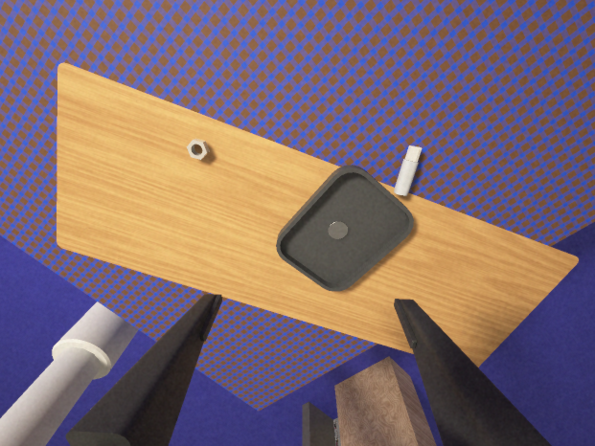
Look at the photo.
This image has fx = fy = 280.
From the camera, how far is the tray near (363, 221)? Roughly is fine.
34 cm

Find the distance between the surface at (319, 228) and the camera. Roughly is fine.
35 cm

I need to know: is the surface at (393, 386) nearer the camera than the coin near (337, 230) is?
No

The nut near (194, 152) — depth? Roughly is fine.
31 cm

Check: the surface at (469, 166) nearer than 16 cm to camera?
No

How far is the plug near (407, 170) from me, looking through this camera? Roughly is fine.
31 cm

How far does the surface at (123, 170) lie from the point of view of this shot? Roughly is fine.
33 cm

Say the depth of the surface at (53, 86). Roughly is fine.
29 cm

